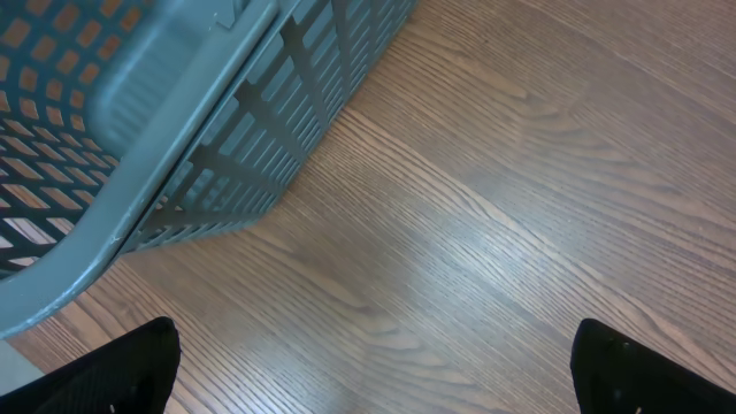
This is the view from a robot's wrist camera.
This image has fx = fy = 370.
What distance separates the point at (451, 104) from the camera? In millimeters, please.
405 mm
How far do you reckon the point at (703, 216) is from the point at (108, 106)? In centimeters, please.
63.9 cm
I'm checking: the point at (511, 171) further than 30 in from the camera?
no
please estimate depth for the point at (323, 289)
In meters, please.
0.395 m
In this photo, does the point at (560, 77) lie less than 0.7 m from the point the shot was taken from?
yes
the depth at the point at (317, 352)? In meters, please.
0.389 m
